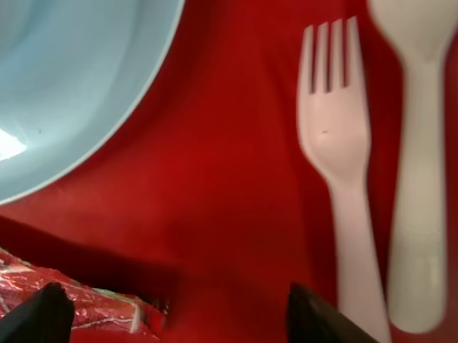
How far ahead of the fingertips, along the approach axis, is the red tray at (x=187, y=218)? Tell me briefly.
2.1 inches ahead.
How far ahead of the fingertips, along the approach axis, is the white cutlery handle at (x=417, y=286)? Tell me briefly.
1.5 inches ahead.
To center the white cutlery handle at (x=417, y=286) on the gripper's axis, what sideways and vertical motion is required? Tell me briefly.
Shift 3.6 inches right and 1.2 inches down.
